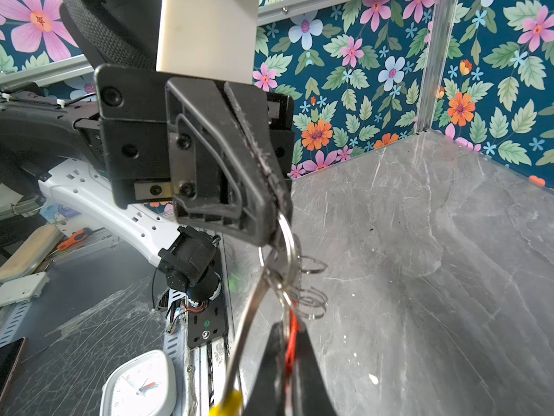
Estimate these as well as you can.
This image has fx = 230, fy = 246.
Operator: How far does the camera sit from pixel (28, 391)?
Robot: Around 17.1 in
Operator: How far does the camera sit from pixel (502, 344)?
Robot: Around 12.7 in
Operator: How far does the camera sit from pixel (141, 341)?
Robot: Around 17.7 in
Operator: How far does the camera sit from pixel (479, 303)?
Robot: Around 14.4 in
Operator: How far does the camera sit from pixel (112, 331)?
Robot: Around 18.8 in
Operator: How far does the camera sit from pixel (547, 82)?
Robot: Around 17.5 in
